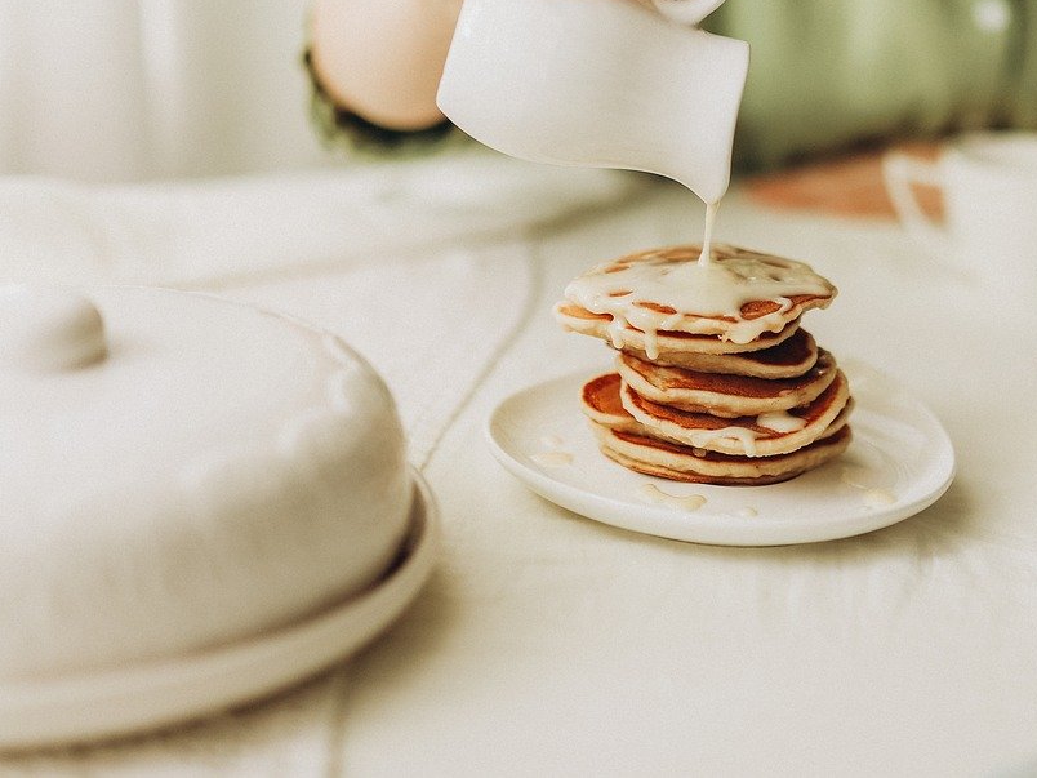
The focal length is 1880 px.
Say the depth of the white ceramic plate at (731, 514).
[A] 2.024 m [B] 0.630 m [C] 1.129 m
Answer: [B]
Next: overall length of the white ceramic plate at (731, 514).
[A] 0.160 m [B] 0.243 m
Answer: [A]
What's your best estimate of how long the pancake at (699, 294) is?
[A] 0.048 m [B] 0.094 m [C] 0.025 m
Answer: [B]
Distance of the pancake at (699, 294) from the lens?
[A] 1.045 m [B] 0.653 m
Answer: [B]
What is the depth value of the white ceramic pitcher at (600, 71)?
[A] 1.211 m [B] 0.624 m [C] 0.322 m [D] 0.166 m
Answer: [B]
